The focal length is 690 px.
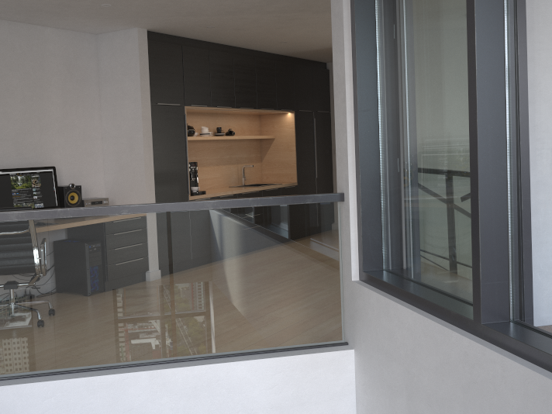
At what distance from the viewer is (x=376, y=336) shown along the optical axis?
367 centimetres

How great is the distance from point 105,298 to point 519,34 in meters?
2.44

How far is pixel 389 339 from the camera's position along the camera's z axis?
3.51m

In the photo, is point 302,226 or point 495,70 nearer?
point 495,70

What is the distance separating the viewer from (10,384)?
140 inches

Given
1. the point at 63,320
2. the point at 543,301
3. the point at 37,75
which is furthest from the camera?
the point at 37,75

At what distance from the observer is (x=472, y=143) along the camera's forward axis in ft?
8.90

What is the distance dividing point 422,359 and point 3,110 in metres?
4.86

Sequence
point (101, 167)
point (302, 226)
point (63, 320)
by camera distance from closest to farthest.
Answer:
point (63, 320)
point (302, 226)
point (101, 167)

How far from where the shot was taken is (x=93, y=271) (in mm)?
3705

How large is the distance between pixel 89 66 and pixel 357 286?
4683 mm

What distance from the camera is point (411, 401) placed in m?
3.31

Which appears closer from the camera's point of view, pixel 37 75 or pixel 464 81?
pixel 464 81

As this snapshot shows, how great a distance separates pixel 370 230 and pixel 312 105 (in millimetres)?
6874

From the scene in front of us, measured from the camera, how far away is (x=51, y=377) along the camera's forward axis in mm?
3643

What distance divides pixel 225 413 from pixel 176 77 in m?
4.73

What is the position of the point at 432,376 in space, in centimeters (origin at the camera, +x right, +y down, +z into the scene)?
(68, 74, 308)

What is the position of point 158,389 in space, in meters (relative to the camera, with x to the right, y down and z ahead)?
(-0.64, 0.99, 3.74)

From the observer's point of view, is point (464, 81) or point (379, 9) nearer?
point (464, 81)

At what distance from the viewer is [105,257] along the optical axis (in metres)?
3.72

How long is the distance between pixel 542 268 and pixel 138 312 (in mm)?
2150

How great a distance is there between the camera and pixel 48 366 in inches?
145

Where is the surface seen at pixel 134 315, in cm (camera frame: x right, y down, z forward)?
(-78, 60, 378)
